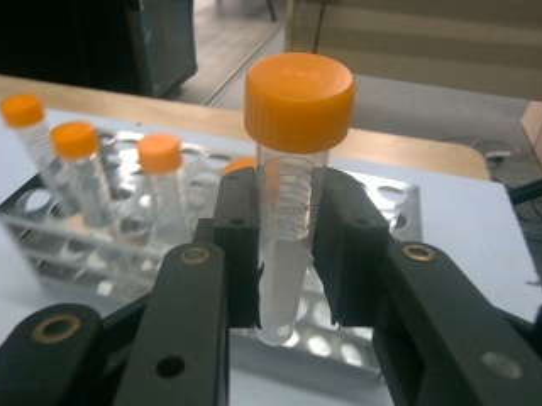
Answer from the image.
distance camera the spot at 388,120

191.3 centimeters

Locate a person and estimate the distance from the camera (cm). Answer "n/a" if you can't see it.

n/a

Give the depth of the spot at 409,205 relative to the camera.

22.9 centimeters

